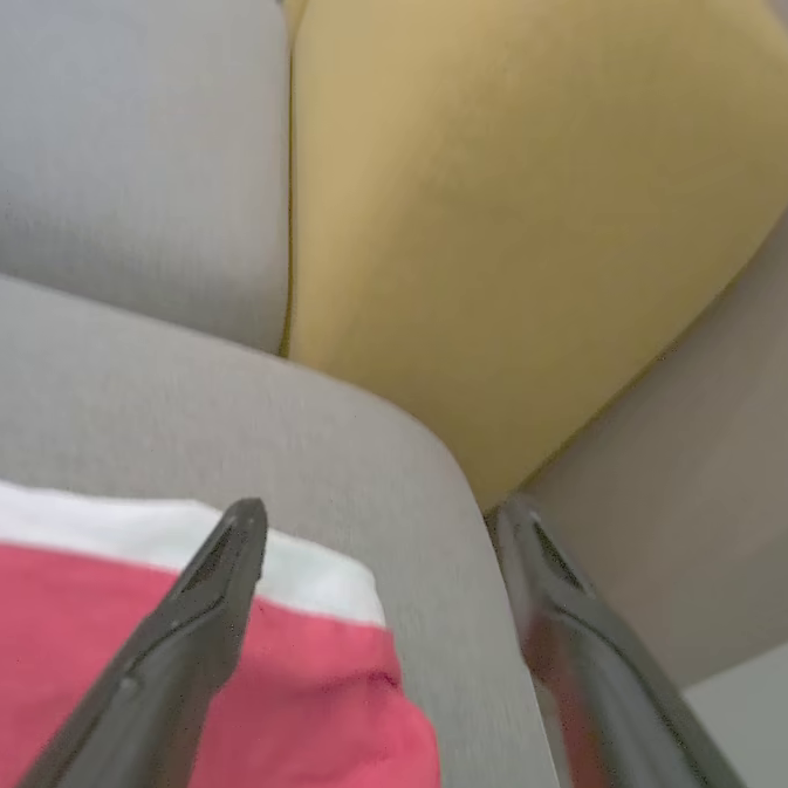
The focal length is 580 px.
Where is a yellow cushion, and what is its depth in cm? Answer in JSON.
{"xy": [552, 148], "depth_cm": 37.2}
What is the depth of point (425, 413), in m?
0.53
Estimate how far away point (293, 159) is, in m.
0.66
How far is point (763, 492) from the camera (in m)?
0.45
